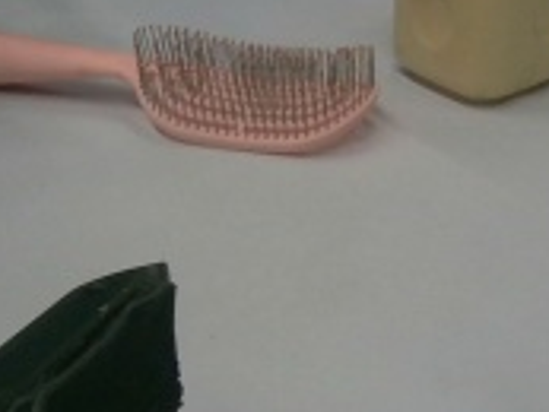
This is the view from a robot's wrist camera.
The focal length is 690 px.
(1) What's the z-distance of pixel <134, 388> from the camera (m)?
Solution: Around 0.080 metres.
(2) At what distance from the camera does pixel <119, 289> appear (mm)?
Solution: Around 84 millimetres.
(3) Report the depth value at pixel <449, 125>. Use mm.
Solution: Around 344 millimetres.
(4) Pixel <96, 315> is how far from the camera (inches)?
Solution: Around 3.1 inches.
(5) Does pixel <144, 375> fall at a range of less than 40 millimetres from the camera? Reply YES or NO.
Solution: NO.
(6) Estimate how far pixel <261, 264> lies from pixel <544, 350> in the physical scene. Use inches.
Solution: Around 4.2 inches.
